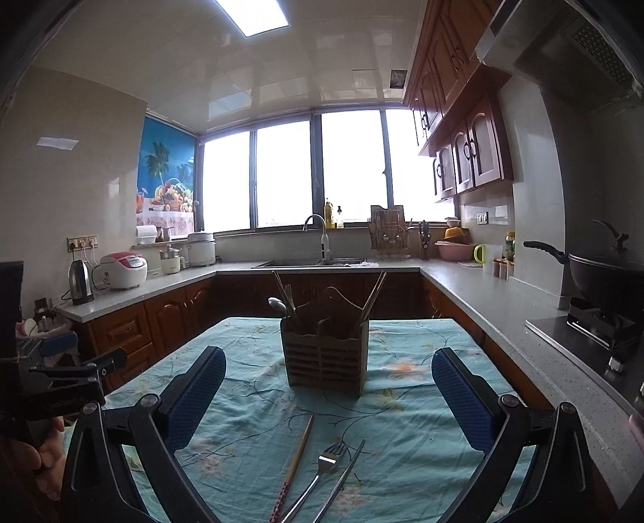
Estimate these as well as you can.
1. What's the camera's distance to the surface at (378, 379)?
Roughly 0.42 m from the viewpoint.
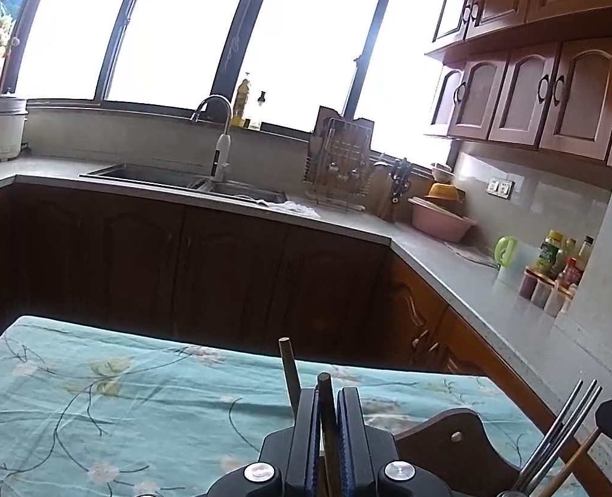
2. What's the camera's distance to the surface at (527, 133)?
Roughly 1.14 m from the viewpoint.
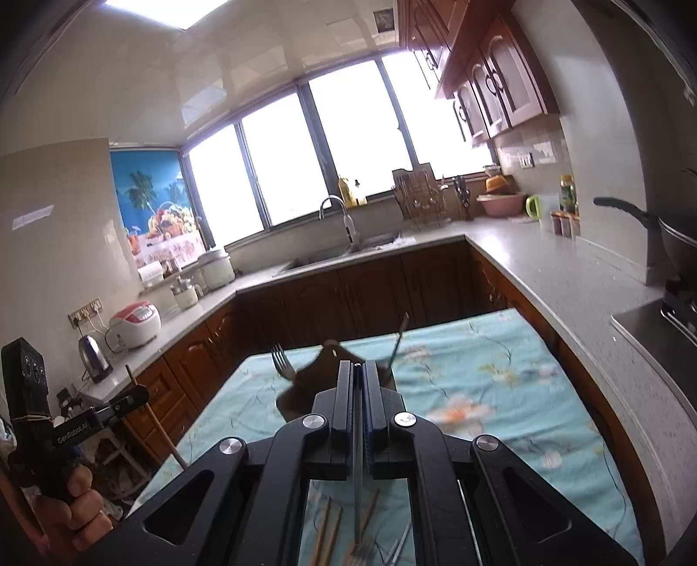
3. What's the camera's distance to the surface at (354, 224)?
Roughly 1.80 m from the viewpoint.
